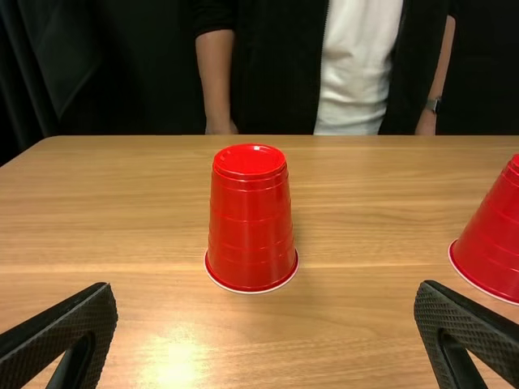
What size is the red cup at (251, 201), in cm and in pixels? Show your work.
Actual size ≈ 13.5 cm
Opposite edges: (251, 144), (251, 292)
Size in the image = 292 - 144 = 148 px
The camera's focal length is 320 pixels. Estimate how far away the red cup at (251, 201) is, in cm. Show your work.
Depth = focal length · actual size / size in the image = 320 · 13.5 / 148 = 29.2 cm
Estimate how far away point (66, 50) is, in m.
0.577
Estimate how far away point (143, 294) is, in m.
0.285
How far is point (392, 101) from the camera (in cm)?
62.6
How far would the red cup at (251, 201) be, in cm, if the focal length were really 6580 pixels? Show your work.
Depth = focal length · actual size / size in the image = 6580 · 13.5 / 148 = 600.2 cm
